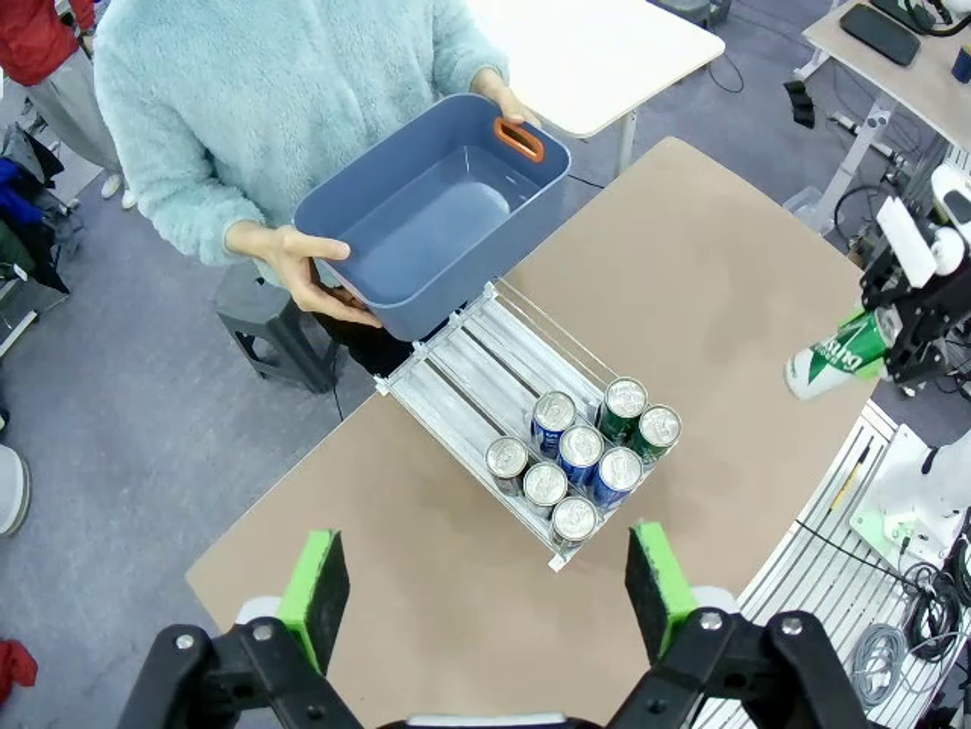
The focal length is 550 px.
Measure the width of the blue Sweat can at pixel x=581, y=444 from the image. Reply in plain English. Approximately 1.9 inches.
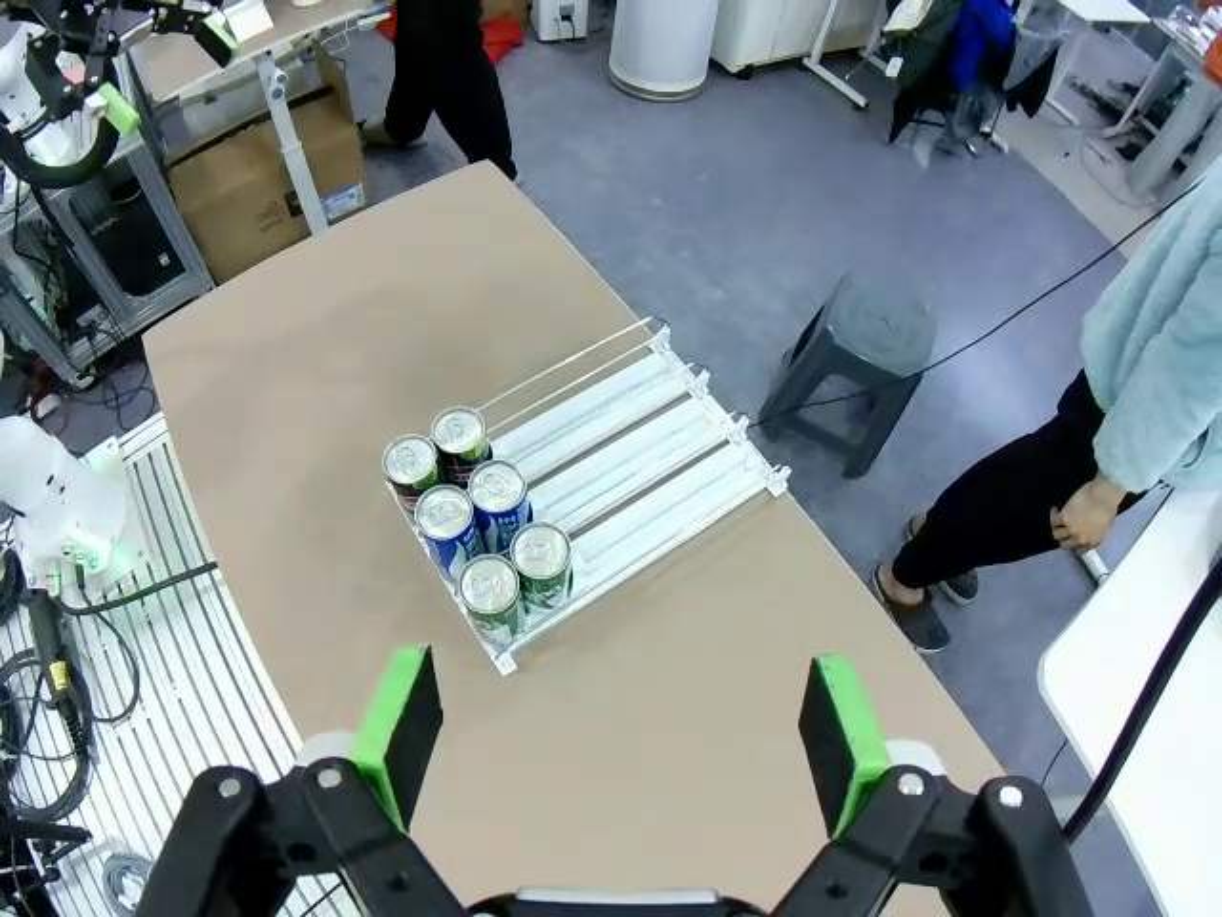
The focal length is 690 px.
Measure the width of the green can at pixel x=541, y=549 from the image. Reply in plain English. Approximately 1.8 inches.
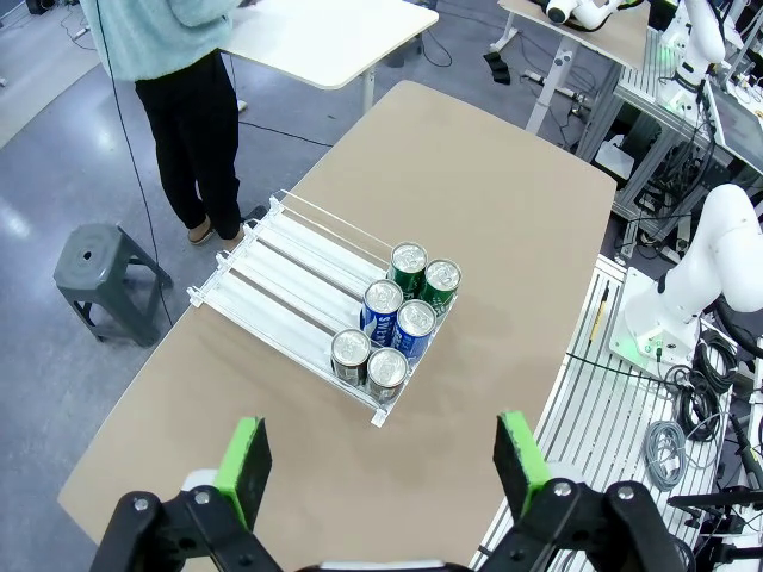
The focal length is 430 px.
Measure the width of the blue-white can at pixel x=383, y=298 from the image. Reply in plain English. Approximately 1.8 inches.
